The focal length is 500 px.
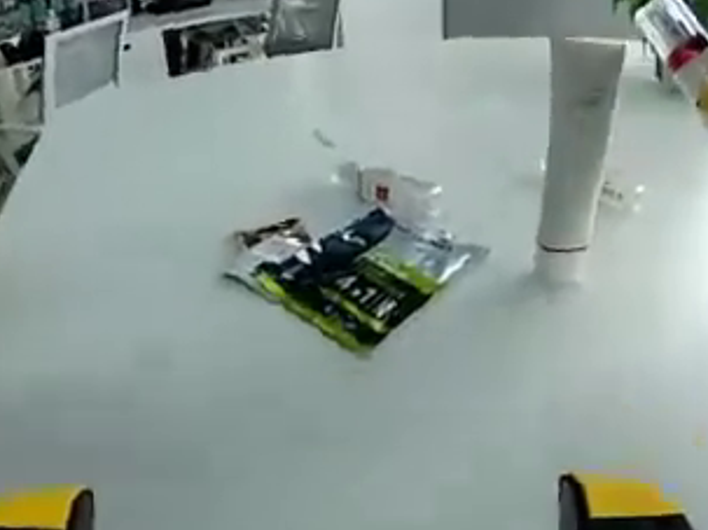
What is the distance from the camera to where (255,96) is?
0.822 m

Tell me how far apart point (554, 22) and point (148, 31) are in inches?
99.22

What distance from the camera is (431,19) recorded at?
2947 millimetres

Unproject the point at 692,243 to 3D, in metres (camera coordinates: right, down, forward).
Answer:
(0.342, -0.020, 0.412)

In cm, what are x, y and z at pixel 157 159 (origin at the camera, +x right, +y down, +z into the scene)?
(-26.5, -14.2, 61.9)

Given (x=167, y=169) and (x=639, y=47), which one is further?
(x=639, y=47)

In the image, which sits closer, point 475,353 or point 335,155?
point 475,353

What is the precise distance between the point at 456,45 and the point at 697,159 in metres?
0.753

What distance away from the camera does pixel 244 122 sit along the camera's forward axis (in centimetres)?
71.2

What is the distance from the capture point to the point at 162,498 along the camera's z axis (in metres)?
0.235

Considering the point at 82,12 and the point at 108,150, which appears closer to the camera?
the point at 108,150

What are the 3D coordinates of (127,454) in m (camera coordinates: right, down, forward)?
(-0.134, 0.114, 0.257)

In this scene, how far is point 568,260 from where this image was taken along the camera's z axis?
35.8cm

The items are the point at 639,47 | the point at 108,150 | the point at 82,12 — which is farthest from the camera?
the point at 82,12

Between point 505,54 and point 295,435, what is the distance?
1086 millimetres

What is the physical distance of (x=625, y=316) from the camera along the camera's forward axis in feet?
1.107

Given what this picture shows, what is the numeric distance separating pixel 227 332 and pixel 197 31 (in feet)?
8.151

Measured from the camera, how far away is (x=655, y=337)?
317 millimetres

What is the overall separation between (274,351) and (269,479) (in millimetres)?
100

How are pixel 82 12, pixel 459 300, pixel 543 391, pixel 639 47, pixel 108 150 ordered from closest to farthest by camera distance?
pixel 543 391 < pixel 459 300 < pixel 108 150 < pixel 639 47 < pixel 82 12

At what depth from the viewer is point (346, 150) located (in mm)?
598

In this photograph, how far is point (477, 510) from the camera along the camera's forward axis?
22.8 cm

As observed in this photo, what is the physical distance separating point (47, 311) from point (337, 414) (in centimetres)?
27.2
